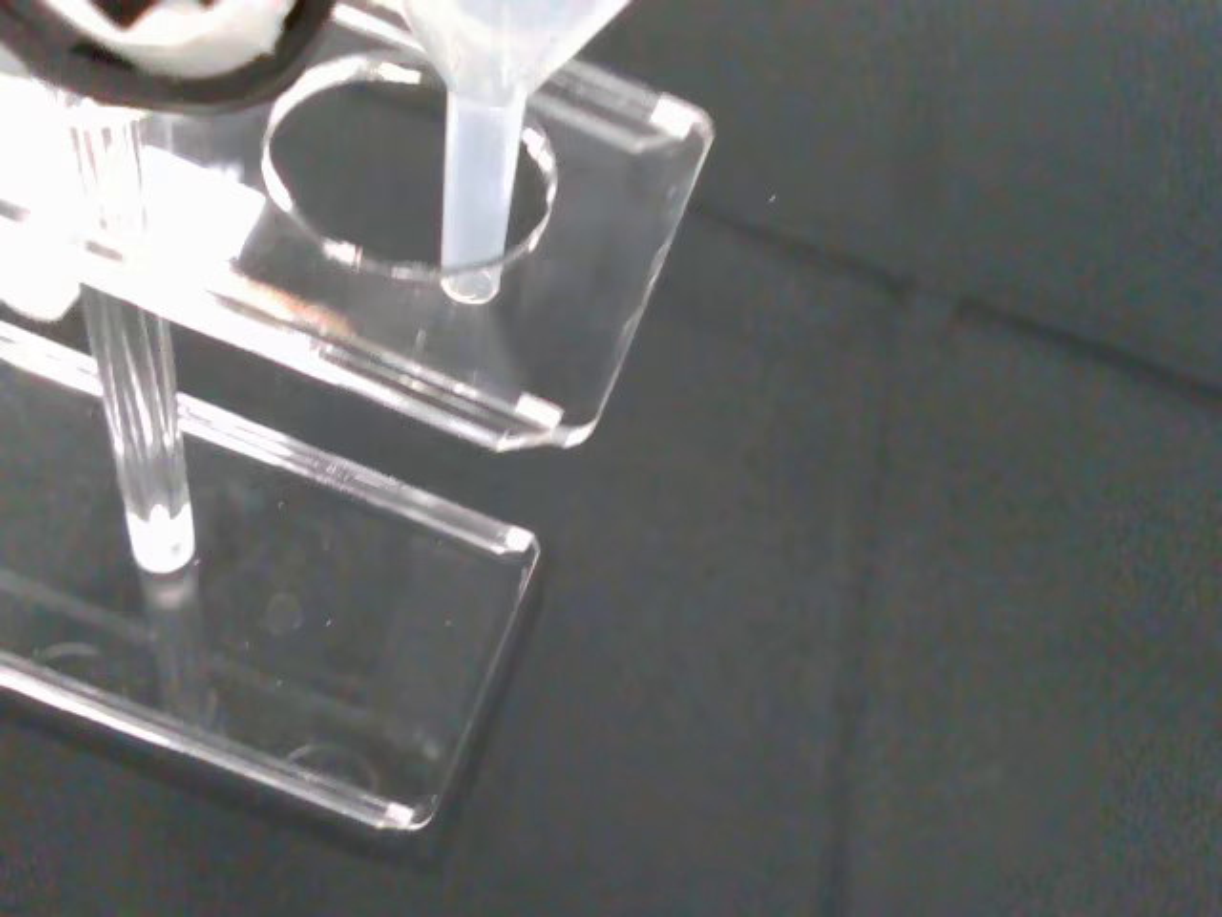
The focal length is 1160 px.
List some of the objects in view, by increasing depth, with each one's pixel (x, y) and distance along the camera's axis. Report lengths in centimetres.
translucent plastic funnel: [489, 54], 18.1 cm
clear glass tube: [130, 346], 24.9 cm
clear acrylic rack: [212, 587], 33.8 cm

